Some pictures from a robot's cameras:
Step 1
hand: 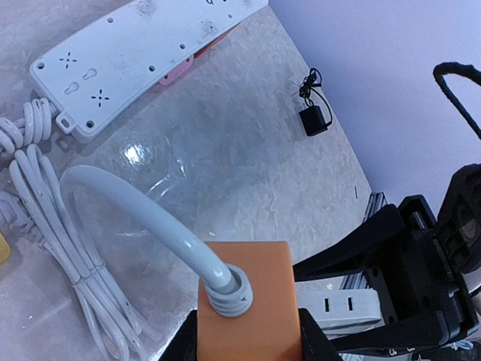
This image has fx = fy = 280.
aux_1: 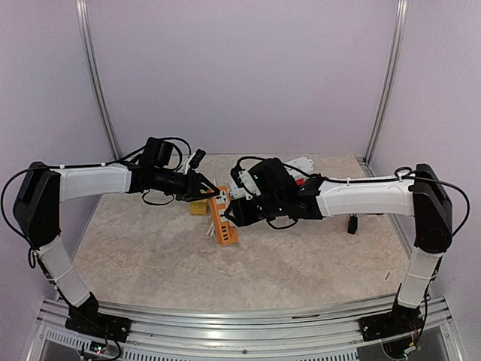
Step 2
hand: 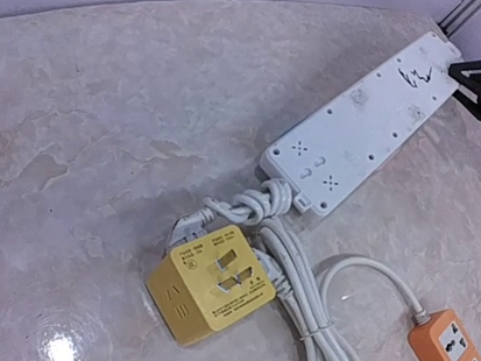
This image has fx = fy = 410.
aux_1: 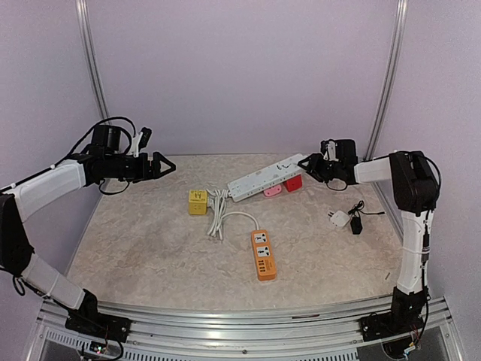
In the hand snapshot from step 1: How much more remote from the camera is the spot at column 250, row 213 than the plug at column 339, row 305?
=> 220 mm.
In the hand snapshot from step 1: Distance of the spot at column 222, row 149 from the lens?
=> 343 mm.
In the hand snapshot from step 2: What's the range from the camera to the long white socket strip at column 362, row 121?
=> 387 mm.
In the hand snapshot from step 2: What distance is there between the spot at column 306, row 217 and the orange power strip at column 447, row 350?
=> 195 mm.
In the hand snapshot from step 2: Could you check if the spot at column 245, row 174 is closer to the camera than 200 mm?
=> No.
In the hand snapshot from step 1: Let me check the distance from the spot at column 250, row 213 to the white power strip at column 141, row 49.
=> 225 mm.
